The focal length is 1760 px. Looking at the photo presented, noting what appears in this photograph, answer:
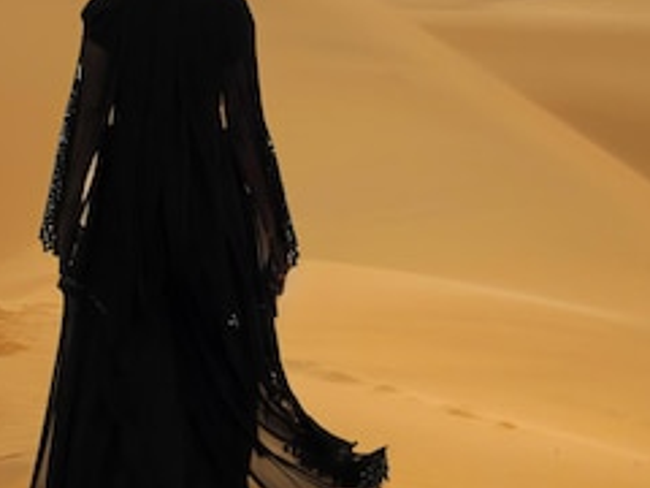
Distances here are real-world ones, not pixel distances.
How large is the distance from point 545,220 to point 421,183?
1.24 m

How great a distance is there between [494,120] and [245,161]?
15.3 meters

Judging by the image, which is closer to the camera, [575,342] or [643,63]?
[575,342]

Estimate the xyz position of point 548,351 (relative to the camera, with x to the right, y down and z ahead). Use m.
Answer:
(1.36, 0.65, 10.88)

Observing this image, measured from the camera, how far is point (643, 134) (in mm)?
27676

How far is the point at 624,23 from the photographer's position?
3738cm

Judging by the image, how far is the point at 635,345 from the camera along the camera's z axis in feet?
37.7

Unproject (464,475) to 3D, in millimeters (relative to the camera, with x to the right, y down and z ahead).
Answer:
(533, 889, 6850)

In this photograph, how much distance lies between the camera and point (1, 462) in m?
6.34

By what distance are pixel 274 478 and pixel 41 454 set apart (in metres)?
0.72

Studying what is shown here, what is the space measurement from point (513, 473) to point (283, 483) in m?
2.07

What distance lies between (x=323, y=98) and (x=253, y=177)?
14015 millimetres

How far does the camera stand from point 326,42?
2136 centimetres

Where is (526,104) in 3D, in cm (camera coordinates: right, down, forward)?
(261, -181, 2303)

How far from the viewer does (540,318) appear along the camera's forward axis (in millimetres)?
11627

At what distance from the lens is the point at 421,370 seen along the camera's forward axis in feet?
32.5

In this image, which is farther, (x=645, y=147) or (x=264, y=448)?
(x=645, y=147)

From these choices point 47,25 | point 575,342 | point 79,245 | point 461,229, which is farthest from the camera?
point 47,25

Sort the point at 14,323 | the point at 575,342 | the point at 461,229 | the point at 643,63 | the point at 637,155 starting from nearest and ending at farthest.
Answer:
1. the point at 14,323
2. the point at 575,342
3. the point at 461,229
4. the point at 637,155
5. the point at 643,63

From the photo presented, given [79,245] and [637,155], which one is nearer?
[79,245]

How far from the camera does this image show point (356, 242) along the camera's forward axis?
1500 cm

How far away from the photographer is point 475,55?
1313 inches

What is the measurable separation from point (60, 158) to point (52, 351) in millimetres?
3502
